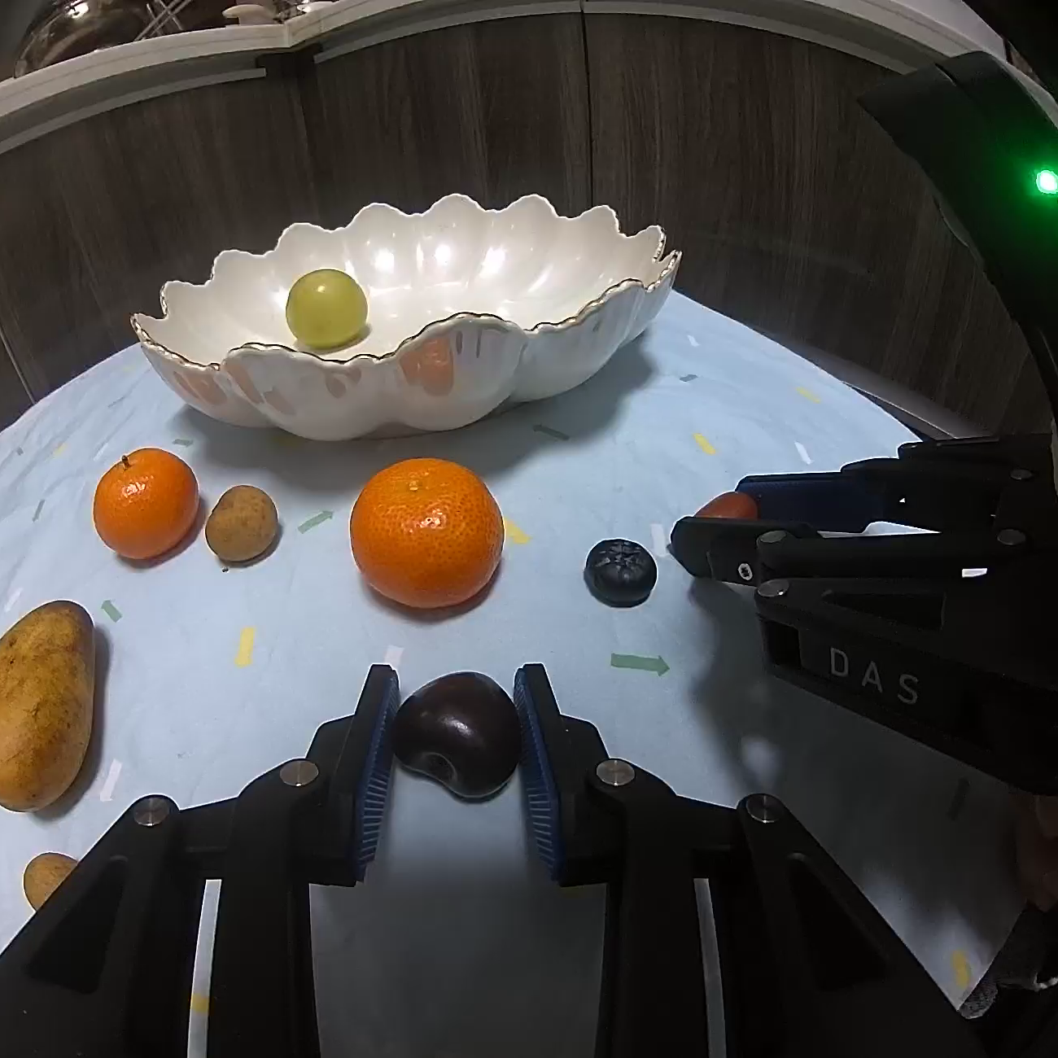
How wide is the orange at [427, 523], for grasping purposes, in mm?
43

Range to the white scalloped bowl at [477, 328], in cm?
13.1

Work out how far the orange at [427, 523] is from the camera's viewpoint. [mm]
130

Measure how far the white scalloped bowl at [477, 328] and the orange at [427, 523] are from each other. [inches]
2.2

